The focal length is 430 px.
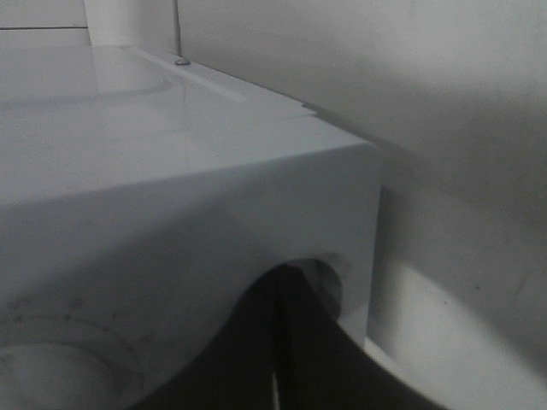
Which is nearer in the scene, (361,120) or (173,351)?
(173,351)

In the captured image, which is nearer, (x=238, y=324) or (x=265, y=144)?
(x=238, y=324)

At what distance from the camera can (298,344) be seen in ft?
0.259

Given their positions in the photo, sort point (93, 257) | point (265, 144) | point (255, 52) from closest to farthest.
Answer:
point (93, 257)
point (265, 144)
point (255, 52)

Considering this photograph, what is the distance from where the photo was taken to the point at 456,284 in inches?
4.81

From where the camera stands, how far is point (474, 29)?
10.3cm

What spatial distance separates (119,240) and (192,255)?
17 millimetres

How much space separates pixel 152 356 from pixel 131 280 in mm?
20

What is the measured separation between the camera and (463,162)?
0.113 metres

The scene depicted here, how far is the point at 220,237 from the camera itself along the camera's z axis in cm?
9.8

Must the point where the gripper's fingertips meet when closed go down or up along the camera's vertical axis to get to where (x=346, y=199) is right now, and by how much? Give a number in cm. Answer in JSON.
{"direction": "up", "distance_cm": 2.8}

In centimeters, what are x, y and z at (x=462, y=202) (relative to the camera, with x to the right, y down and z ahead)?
(5.1, 0.4, 11.5)

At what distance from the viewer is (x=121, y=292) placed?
0.090 m

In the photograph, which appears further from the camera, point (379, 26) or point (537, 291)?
point (379, 26)

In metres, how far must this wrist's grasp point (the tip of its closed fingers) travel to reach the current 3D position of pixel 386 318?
0.055

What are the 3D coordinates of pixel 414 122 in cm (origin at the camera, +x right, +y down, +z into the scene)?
(4.1, -1.9, 12.6)

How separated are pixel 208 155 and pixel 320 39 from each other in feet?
0.280

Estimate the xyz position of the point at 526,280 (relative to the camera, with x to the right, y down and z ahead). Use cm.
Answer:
(6.0, 2.2, 10.3)

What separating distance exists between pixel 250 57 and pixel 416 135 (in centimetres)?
12.0

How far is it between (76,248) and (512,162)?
97mm

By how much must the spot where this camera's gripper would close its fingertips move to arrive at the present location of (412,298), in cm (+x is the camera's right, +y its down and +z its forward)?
(4.5, 0.5, 1.9)

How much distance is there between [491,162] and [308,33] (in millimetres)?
92

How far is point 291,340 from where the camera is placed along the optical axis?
82mm

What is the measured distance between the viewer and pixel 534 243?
0.099 meters

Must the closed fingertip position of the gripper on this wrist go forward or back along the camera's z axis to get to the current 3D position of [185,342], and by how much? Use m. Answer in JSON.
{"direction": "back", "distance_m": 0.020}

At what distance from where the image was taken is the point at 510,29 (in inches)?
3.75

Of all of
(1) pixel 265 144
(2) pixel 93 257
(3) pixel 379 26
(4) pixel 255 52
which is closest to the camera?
(2) pixel 93 257
